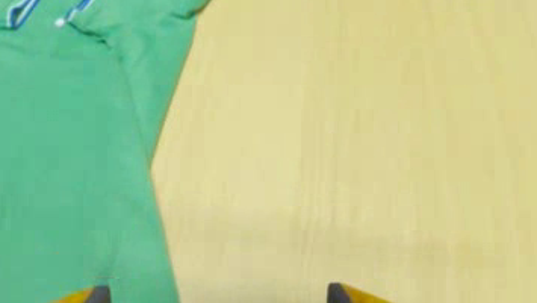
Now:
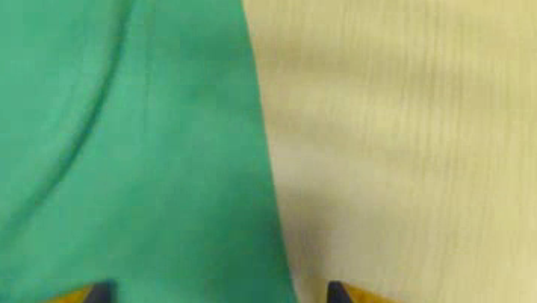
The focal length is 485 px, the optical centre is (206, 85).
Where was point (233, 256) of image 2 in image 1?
out of view
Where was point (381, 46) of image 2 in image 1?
out of view
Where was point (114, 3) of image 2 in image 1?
[94, 285]
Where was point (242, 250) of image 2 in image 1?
out of view
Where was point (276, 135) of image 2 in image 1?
out of view
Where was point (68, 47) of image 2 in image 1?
out of view
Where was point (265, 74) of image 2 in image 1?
out of view
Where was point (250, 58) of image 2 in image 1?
out of view
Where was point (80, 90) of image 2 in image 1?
out of view
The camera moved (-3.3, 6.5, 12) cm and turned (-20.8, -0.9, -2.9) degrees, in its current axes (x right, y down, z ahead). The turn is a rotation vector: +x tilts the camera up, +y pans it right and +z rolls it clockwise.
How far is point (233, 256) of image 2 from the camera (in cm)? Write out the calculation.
Same point in image 1: out of view, so can't triangulate
Estimated depth: about 14.6 cm
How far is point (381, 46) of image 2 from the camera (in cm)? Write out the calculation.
Same point in image 1: out of view, so can't triangulate
Estimated depth: about 17.4 cm
